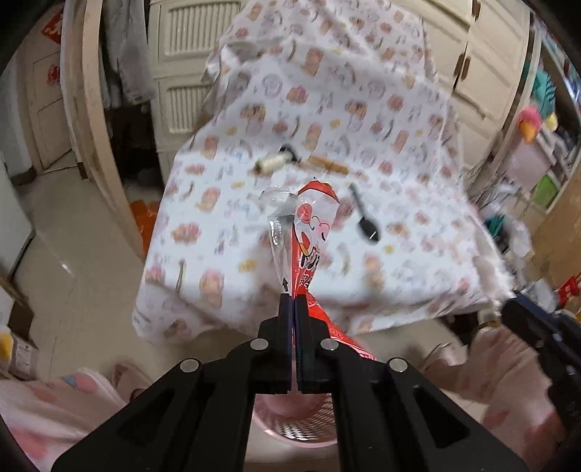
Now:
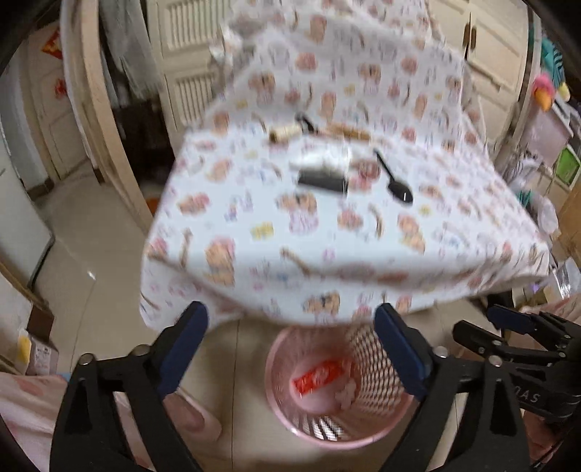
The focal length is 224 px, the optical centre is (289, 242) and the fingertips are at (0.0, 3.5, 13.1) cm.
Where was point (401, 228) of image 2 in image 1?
[365, 266]
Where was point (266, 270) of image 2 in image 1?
[249, 299]
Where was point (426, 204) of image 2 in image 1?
[391, 243]
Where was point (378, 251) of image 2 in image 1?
[342, 288]
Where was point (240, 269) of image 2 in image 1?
[227, 296]
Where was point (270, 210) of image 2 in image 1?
[253, 245]
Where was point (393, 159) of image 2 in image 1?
[367, 194]
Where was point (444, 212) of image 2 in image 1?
[407, 249]
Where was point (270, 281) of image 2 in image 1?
[251, 307]
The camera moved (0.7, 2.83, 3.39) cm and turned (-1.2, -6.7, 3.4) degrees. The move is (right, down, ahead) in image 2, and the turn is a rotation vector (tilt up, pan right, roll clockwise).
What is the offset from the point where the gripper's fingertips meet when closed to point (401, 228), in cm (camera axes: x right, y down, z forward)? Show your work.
In image 1: (365, 266)
Lens distortion: too large to triangulate
Depth by eye ≈ 18.4 cm
Right of the camera ≈ 10.2 cm
Down from the camera ≈ -1.3 cm
Offset = (right, down, depth) − fingertips = (10.2, -1.3, 18.4) − (0.0, 3.5, 13.1) = (10.2, -4.8, 5.3) cm
Would closing now pinch that exact spot? no
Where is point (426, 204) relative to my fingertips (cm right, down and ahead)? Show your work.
In image 1: (391, 243)
Lens distortion: too large to triangulate
Depth by eye ≈ 20.8 cm
Right of the camera ≈ 15.0 cm
Down from the camera ≈ -4.1 cm
Offset = (right, down, depth) − fingertips = (15.0, -4.1, 20.8) − (0.0, 3.5, 13.1) = (15.0, -7.6, 7.7) cm
Would closing now pinch that exact spot? no
